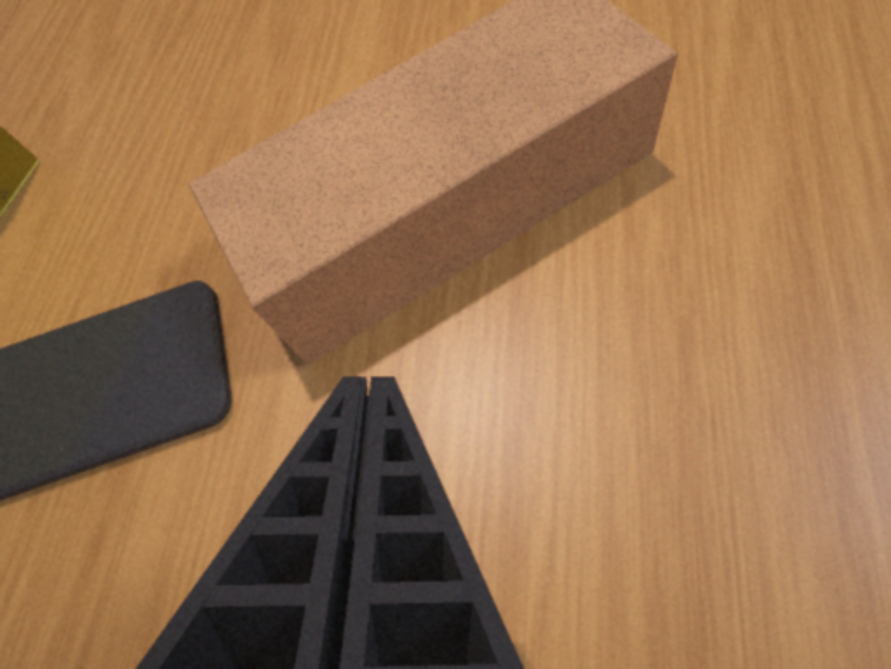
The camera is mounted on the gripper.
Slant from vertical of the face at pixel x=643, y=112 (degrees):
0
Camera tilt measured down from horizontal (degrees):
63
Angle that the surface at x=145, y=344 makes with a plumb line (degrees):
90
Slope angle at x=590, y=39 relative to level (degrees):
0
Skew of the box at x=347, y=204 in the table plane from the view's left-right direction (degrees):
32
